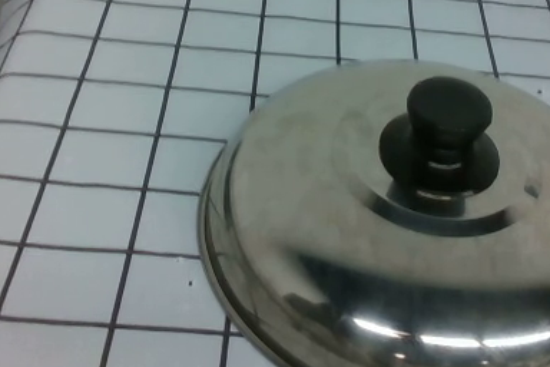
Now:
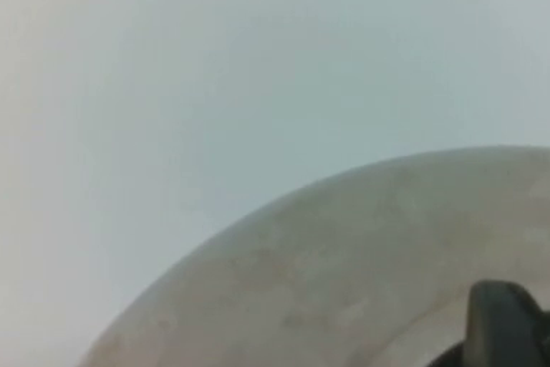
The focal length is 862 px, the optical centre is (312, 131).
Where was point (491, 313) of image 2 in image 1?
on the gripper
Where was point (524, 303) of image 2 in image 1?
on the gripper
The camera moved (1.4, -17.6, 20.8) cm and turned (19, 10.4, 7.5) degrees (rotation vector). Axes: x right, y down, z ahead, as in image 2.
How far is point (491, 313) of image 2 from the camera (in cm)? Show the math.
In image 1: it moves with the camera, so can't triangulate
Estimated depth ~ 10.1 cm
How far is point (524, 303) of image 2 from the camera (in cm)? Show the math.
In image 1: it moves with the camera, so can't triangulate
Estimated depth ~ 10.4 cm
